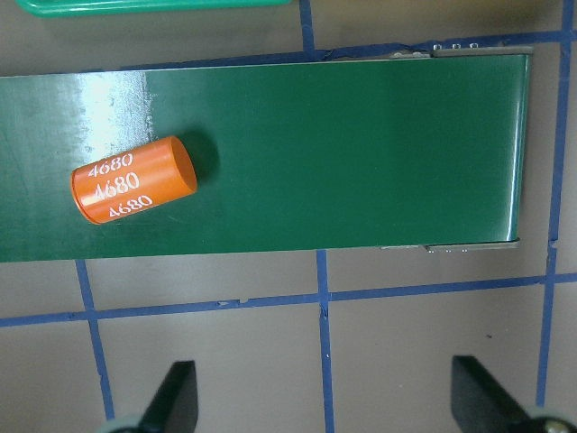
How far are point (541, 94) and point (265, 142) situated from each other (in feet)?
0.884

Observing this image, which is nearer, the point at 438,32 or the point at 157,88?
the point at 157,88

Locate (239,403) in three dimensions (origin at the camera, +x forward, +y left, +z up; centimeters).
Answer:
(47.0, 5.7, -21.0)

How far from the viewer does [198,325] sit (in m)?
0.447

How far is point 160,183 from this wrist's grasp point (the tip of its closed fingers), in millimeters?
200

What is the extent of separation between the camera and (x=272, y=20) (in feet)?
1.236

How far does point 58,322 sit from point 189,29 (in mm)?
329

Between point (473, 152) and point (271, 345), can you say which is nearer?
point (473, 152)

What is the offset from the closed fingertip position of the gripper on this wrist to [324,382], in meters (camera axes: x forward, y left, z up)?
(0.305, -0.026, -0.127)

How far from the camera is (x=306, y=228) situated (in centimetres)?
35.0

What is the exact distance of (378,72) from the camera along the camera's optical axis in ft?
1.058

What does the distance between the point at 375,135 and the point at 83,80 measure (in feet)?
0.761

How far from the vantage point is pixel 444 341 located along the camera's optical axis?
0.454 meters

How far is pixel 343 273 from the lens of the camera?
43.5 cm

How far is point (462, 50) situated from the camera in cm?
31.9

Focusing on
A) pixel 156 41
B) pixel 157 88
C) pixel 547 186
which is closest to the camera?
pixel 157 88

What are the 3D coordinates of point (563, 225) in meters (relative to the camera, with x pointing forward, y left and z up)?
(0.425, -0.277, -0.009)

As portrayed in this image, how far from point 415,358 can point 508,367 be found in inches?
4.14

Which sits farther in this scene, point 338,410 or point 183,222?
point 338,410

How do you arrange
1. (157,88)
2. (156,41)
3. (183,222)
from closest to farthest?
(157,88)
(183,222)
(156,41)

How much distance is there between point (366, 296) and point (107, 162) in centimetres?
28.0

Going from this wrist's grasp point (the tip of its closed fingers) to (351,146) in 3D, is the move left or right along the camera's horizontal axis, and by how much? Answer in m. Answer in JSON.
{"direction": "right", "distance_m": 0.037}

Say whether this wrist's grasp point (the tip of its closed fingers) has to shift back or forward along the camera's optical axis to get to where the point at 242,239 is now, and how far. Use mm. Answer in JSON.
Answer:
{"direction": "forward", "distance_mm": 192}

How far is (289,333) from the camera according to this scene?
450 mm

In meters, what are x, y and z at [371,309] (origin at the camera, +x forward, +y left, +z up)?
(0.444, -0.086, -0.099)

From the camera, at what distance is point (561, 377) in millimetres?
467

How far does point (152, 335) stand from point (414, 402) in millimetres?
300
